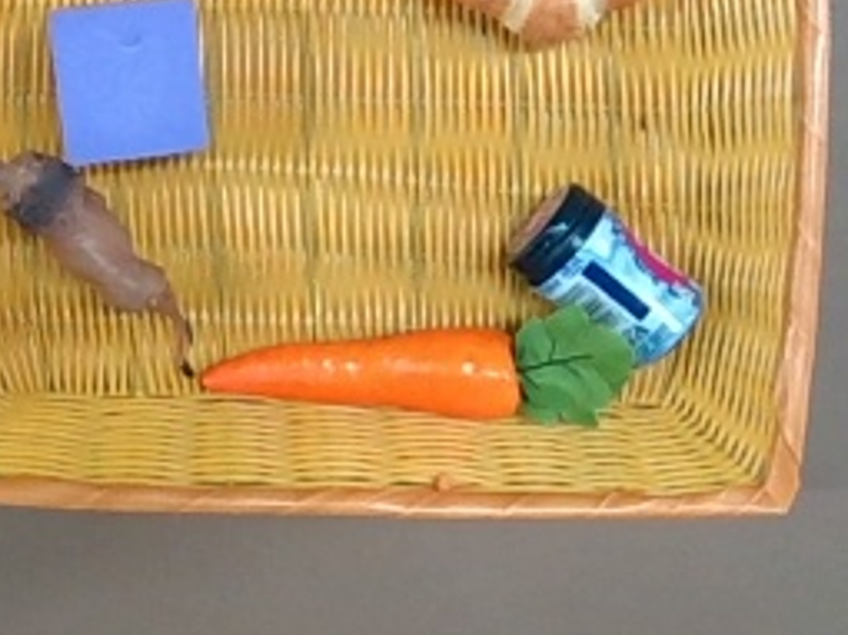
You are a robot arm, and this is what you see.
Which would hide a larger part of the camera image when carried close to the lens, the basket near x=390, y=134 or the purple cube near x=131, y=98?
1) the basket
2) the purple cube

1)

Would someone be mistaken to describe the purple cube near x=131, y=98 as smaller than the basket near x=390, y=134?
1) no
2) yes

1)

